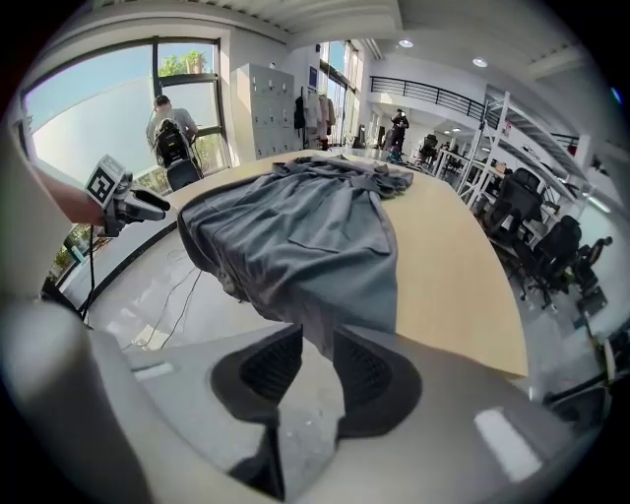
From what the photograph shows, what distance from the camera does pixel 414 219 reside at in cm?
29.9

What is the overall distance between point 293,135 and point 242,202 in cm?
269.6

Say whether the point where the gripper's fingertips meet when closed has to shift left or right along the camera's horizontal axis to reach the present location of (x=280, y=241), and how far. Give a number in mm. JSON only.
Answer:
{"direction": "left", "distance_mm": 46}

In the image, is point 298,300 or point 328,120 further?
point 328,120

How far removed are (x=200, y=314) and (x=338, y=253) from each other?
1172mm

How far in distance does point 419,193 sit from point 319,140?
3.533 meters

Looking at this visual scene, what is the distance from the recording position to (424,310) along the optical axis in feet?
0.480

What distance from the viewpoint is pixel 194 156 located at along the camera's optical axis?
1119 mm

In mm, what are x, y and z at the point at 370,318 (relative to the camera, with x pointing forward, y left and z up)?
(138, -55, -67)

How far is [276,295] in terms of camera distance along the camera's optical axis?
19.8 cm

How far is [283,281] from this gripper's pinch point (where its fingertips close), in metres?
0.076

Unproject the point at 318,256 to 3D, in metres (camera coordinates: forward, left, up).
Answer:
(0.183, -0.002, -0.005)

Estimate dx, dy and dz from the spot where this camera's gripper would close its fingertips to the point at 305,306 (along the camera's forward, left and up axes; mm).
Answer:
(70, 6, -15)

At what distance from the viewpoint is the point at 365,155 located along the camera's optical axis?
4.049 m

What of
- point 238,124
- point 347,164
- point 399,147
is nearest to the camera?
point 347,164

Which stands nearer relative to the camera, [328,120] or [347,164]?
[347,164]

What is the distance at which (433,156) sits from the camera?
407.1 cm

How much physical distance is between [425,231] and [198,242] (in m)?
0.491

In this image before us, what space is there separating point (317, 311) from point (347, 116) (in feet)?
23.308

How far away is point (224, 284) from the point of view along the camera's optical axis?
0.363m

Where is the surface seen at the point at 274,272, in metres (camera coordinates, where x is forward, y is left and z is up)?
(0.179, 0.053, -0.025)

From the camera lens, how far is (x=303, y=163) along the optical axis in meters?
0.521

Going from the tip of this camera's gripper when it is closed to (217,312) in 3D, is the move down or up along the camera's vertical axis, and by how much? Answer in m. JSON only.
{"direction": "down", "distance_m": 0.369}

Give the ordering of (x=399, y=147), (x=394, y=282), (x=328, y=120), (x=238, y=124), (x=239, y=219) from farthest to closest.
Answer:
(x=399, y=147)
(x=328, y=120)
(x=238, y=124)
(x=239, y=219)
(x=394, y=282)

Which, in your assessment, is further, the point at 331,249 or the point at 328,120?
the point at 328,120

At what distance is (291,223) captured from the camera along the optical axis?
9.20 inches

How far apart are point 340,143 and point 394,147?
7.511 feet
